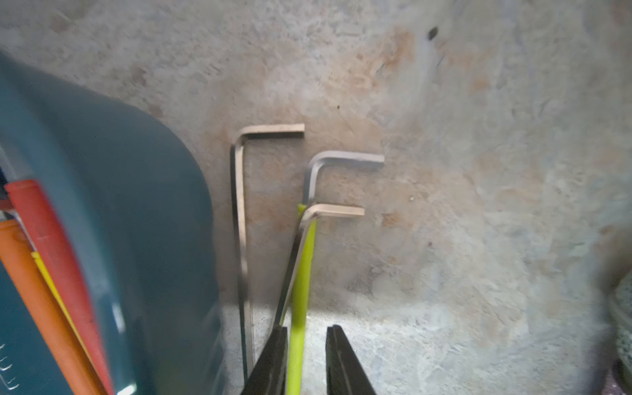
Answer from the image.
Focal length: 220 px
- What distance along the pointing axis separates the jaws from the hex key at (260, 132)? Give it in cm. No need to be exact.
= 3
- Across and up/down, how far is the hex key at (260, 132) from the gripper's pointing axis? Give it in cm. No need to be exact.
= 2 left, then 7 up
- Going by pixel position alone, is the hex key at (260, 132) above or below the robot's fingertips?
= above
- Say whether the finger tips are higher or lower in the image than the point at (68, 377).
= higher
